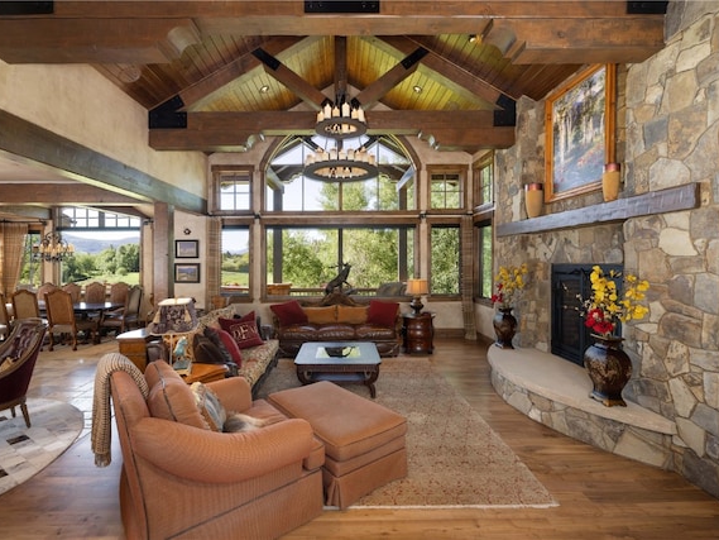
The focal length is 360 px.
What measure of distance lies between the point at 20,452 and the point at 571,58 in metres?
5.88

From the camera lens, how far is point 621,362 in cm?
310

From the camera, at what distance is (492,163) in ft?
23.4

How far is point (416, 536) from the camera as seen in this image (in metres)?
2.13

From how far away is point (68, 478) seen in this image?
8.70ft

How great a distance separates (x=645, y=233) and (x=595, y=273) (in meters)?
0.51

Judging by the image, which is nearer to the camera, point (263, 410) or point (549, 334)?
point (263, 410)

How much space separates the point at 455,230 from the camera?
796 cm

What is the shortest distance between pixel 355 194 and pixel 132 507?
684cm

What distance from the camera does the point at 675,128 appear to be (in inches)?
116

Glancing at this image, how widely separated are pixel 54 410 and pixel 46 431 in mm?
563

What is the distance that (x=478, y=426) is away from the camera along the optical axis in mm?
3533

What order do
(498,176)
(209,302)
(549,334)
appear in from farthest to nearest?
(209,302)
(498,176)
(549,334)

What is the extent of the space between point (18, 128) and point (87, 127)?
98cm

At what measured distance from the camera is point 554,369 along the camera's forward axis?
412 centimetres

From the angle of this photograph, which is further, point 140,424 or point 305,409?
point 305,409

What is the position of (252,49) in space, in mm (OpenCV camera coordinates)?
(-1657, -3382, 5542)

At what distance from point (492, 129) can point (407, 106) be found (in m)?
2.59

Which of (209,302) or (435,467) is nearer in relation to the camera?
(435,467)

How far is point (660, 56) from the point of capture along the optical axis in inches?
122

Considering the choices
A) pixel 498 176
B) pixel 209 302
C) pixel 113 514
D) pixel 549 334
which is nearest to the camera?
pixel 113 514

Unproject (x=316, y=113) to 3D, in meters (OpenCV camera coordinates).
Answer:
(-0.68, -2.47, 5.71)

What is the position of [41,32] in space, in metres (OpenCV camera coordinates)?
(-2.59, -1.93, 2.88)
